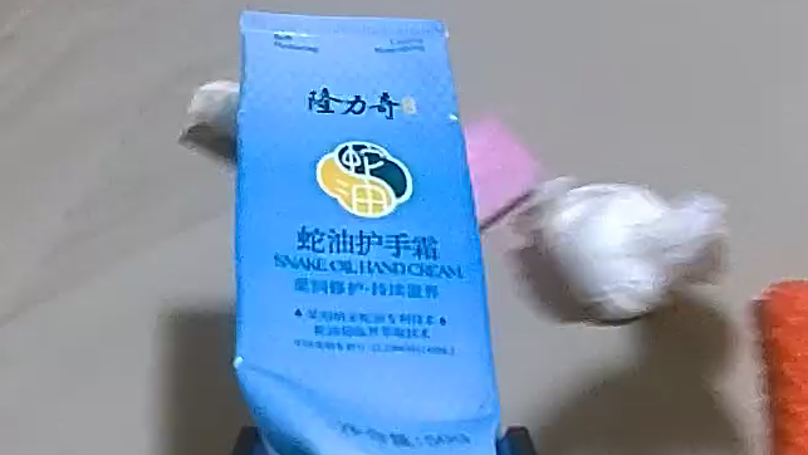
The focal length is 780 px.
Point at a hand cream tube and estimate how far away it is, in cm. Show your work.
Location: (362, 246)
Opposite edges: (234, 349), (491, 323)
Apparent size = √((491 - 234)² + (349 - 323)²) = 258 px
Real size ≈ 4.4 cm
Distance = focal length · real size / apparent size = 780 · 4.4 / 258 = 13.3 cm
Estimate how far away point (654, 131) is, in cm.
35.9
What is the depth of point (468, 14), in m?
0.419
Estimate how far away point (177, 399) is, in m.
0.259
